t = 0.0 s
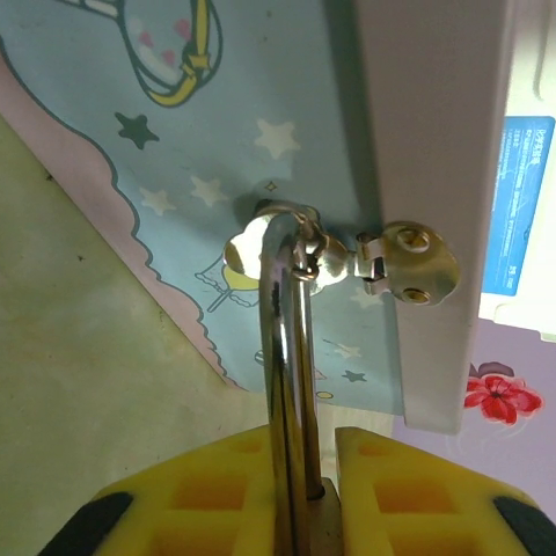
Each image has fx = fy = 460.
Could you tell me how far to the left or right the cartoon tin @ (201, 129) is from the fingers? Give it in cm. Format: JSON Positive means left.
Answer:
{"left_cm": 1.5}
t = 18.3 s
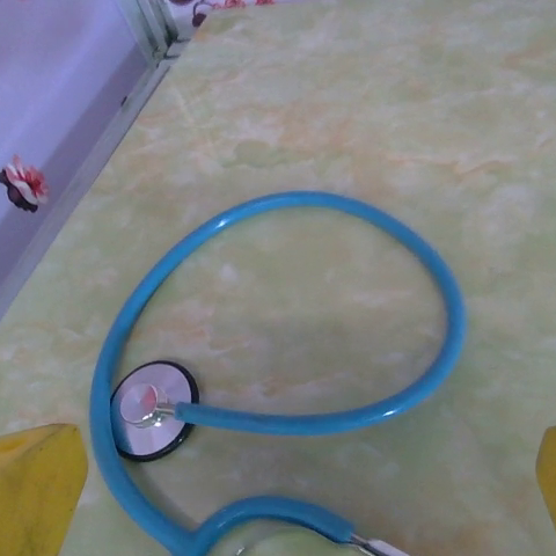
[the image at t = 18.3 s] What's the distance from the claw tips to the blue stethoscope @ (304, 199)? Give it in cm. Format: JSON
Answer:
{"estimate_cm": 18.7}
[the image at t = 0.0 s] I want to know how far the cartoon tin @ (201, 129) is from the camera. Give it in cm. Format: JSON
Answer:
{"estimate_cm": 6.3}
